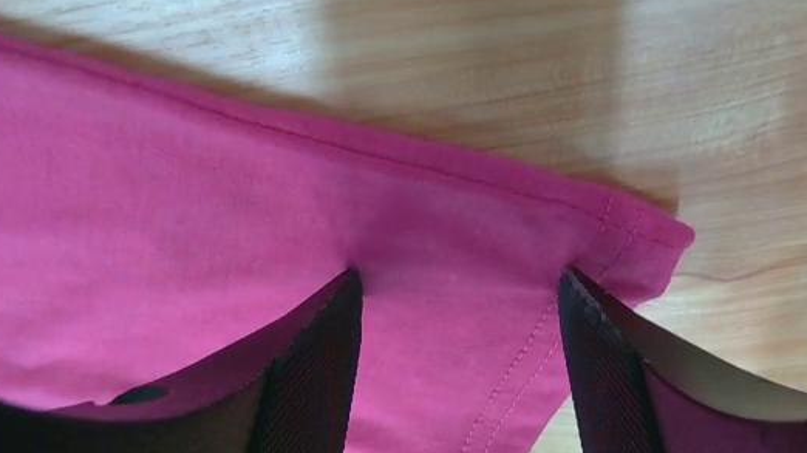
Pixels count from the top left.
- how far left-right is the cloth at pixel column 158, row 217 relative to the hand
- My estimate is 6.9 centimeters to the left.
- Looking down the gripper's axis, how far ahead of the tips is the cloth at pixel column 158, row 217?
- Estimated 0.5 centimeters.
